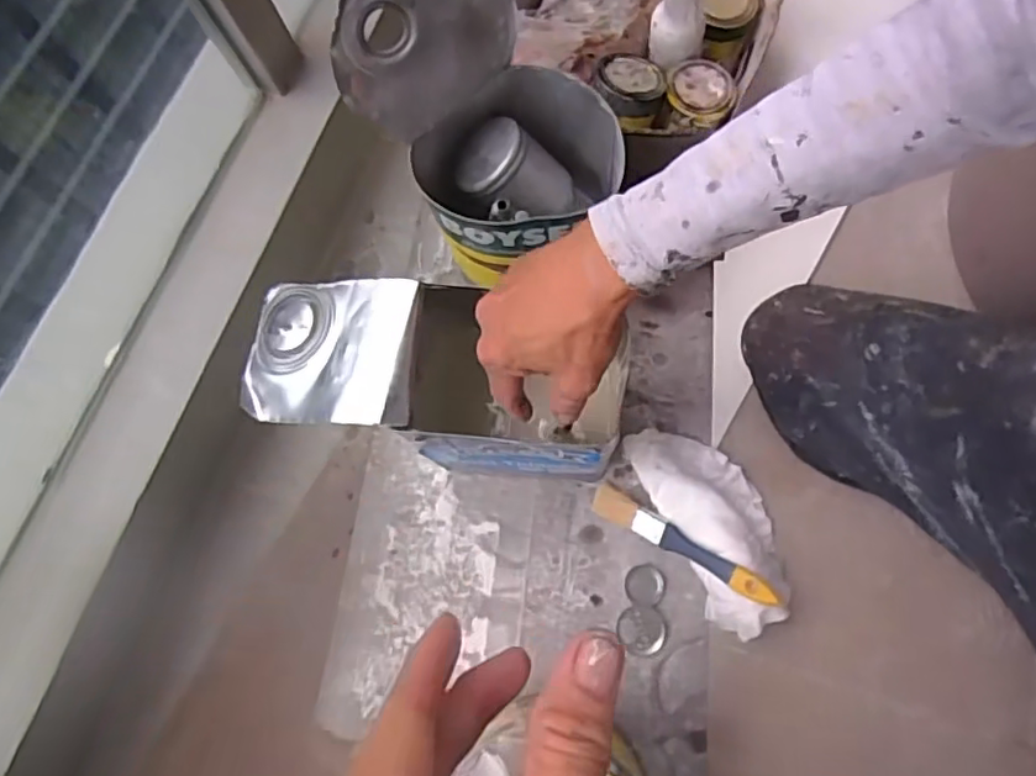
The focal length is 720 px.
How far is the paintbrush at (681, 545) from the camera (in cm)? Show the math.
Edge pixels: (594, 494), (782, 606)
Physical size across the line of sight ≈ 19.0 cm
Size in the image = √((782 - 594)² + (606 - 494)²) = 219 px
Depth = focal length · physical size / size in the image = 720 · 19.0 / 219 = 62.5 cm
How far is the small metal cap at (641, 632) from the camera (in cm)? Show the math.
Edge pixels: (615, 630), (668, 630)
Physical size across the line of sight ≈ 4.7 cm
Size in the image = 668 - 615 = 53 px
Depth = focal length · physical size / size in the image = 720 · 4.7 / 53 = 63.8 cm
